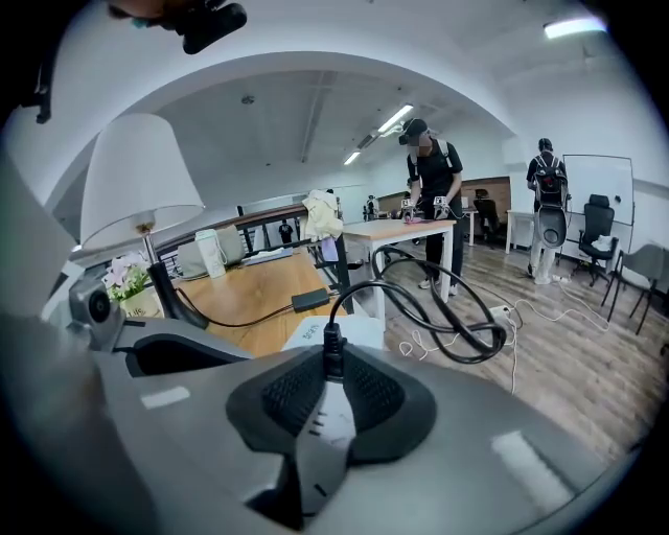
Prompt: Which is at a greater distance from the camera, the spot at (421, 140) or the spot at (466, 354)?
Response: spot at (421, 140)

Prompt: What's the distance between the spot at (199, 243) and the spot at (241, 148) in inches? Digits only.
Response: 178.2

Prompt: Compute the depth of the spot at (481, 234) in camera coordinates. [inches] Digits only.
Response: 97.6

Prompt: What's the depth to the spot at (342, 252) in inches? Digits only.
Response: 39.6

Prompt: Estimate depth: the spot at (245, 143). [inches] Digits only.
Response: 120.3

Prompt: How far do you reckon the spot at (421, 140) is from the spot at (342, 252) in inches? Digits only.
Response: 39.8

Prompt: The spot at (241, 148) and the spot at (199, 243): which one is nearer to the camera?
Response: spot at (199, 243)

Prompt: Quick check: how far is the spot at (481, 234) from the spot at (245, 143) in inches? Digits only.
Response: 227.3

